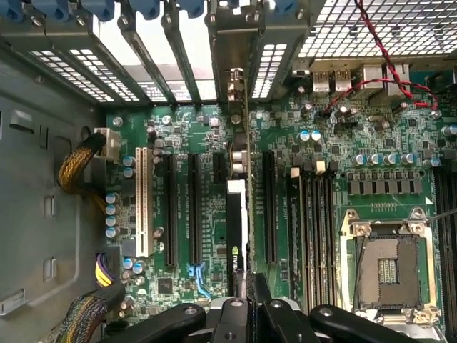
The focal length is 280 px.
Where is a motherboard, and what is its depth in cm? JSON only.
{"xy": [338, 186], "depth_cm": 23.3}
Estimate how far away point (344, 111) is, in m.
0.225
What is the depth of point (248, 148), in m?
0.172
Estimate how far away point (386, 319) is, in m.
0.222
